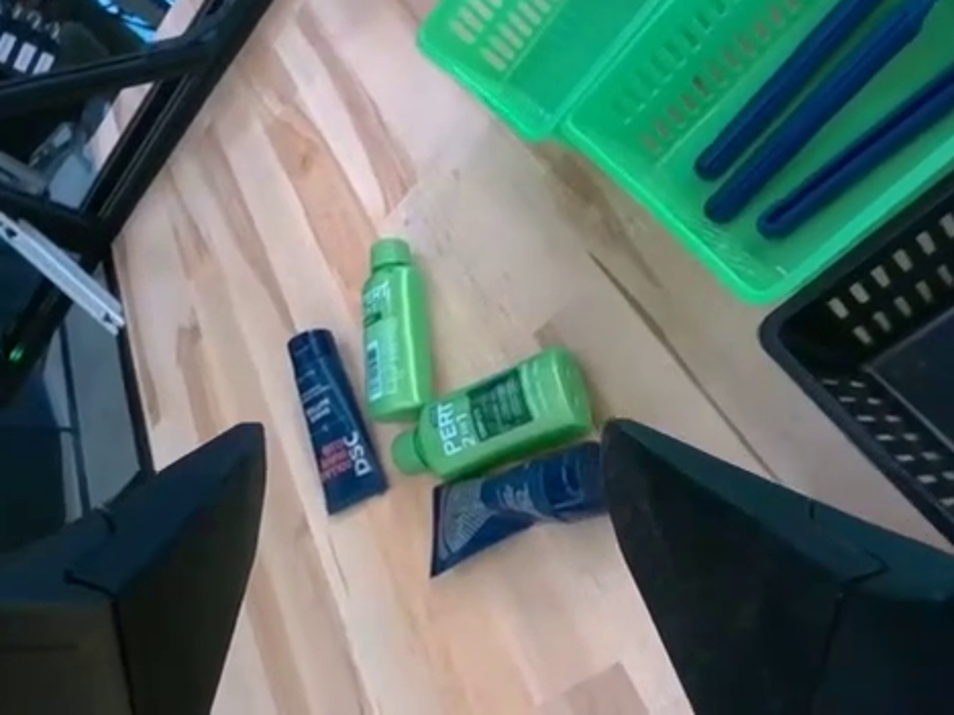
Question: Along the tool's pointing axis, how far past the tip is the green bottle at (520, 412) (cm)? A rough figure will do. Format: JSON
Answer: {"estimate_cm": 16}

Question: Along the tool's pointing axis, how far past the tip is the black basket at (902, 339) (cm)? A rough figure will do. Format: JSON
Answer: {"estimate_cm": 11}

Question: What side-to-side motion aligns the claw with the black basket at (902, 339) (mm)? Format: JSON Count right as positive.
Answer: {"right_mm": 159}

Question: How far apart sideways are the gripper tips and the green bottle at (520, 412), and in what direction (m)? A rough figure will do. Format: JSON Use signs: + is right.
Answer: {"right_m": 0.05}

